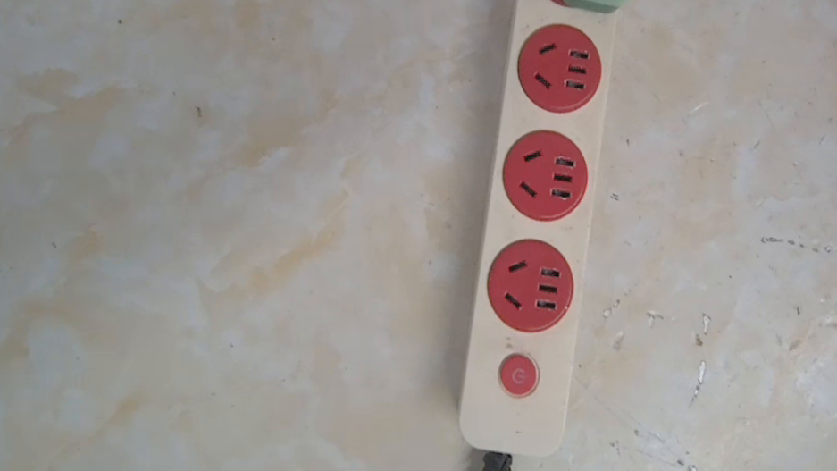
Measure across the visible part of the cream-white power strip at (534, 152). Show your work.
True size ≈ 4.5 cm
Endpoints: (495, 148), (597, 161)
Size in pixels = √((597 − 495)² + (161 − 148)²) = 103 px
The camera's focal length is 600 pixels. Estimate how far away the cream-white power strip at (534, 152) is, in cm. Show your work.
Distance = focal length × true size / size in pixels = 600 × 4.5 / 103 = 26.2 cm
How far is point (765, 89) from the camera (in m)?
0.29
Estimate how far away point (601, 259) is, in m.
0.28
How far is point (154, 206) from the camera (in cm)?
27.9
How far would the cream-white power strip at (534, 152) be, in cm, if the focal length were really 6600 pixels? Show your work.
Distance = focal length × true size / size in pixels = 6600 × 4.5 / 103 = 288.3 cm
